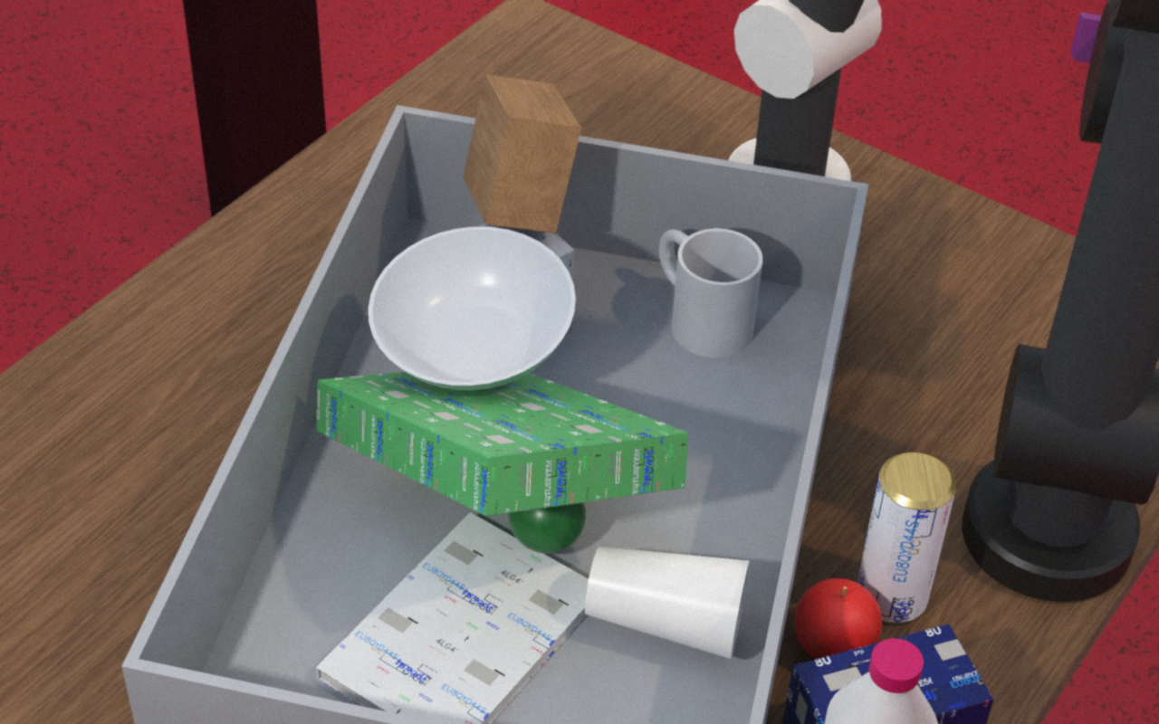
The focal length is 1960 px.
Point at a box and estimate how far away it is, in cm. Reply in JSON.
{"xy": [503, 441], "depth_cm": 130.9}
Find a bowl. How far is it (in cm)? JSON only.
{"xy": [472, 308], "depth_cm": 151.7}
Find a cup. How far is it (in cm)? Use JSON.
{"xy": [670, 595], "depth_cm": 135.8}
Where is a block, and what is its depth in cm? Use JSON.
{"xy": [521, 154], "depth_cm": 152.0}
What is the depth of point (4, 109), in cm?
303.1
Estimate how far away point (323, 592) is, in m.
1.429
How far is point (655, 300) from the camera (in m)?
1.662
